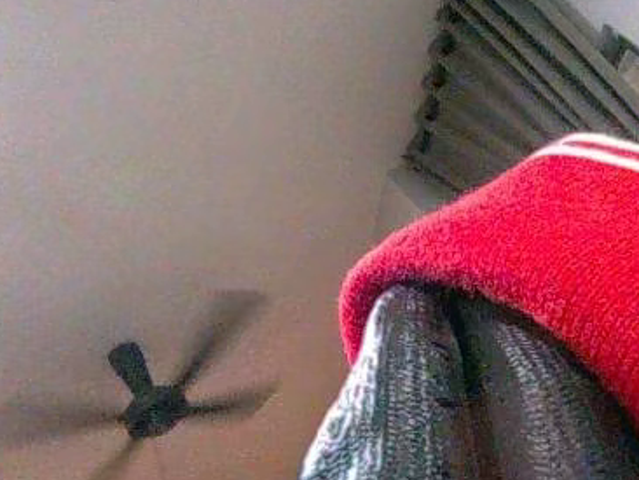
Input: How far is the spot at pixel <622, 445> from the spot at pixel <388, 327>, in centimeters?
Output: about 2.8cm
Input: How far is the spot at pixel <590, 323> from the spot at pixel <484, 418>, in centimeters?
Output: about 1.5cm
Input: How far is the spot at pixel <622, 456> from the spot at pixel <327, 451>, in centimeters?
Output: about 2.8cm
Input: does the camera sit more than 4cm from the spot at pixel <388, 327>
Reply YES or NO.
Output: YES
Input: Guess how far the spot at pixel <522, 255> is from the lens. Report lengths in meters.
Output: about 0.080m
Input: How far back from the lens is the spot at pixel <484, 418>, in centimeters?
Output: about 7.0cm
